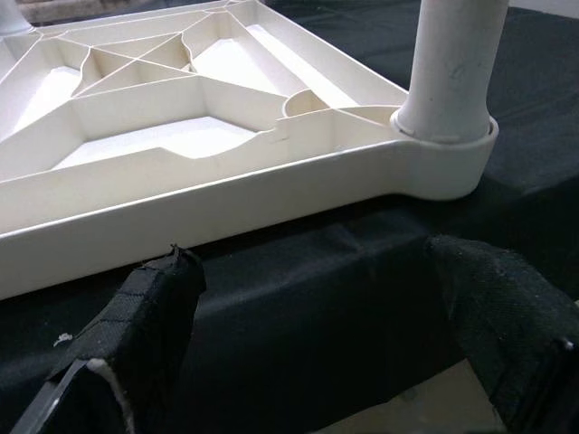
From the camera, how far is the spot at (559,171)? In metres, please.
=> Approximately 0.199 m.
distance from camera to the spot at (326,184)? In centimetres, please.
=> Approximately 17.7 cm.
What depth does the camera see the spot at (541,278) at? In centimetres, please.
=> Approximately 7.1 cm.
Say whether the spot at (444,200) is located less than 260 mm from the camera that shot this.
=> Yes.
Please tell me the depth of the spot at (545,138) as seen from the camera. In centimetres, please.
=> Approximately 22.6 cm.
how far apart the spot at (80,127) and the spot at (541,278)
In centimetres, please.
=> Approximately 30.3 cm.
